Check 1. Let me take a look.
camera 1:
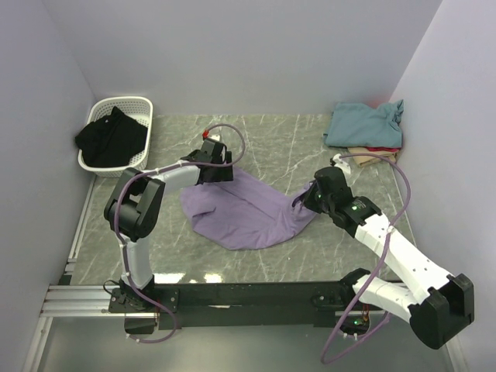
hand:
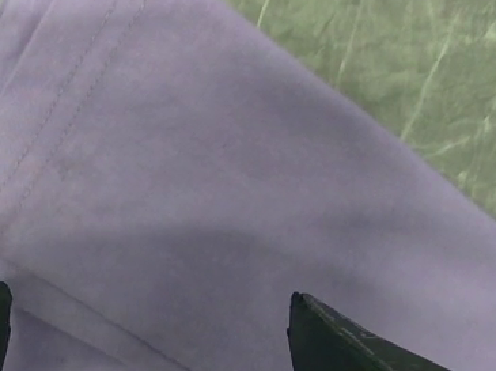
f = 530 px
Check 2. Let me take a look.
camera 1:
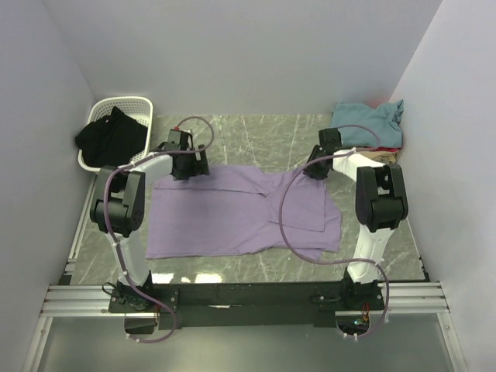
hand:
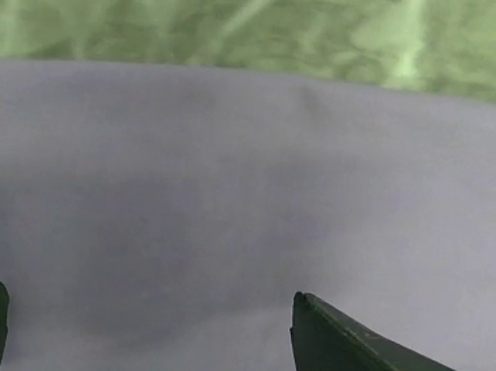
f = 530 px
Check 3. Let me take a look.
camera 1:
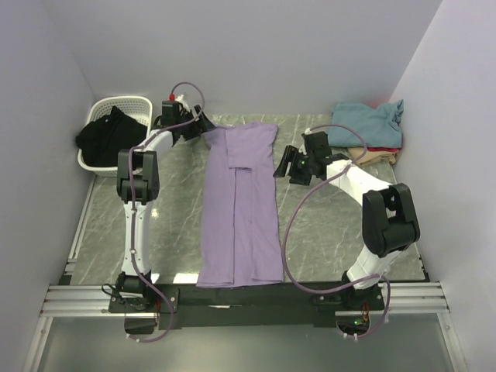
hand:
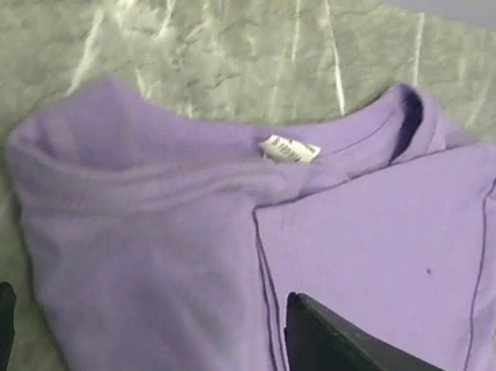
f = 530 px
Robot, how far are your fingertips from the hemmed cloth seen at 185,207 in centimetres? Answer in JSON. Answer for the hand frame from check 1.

{"value_cm": 3.2}

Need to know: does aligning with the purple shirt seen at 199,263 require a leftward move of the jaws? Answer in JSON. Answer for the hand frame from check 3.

{"value": false}

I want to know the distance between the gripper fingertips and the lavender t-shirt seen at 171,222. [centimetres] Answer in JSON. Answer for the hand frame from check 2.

{"value_cm": 2.8}

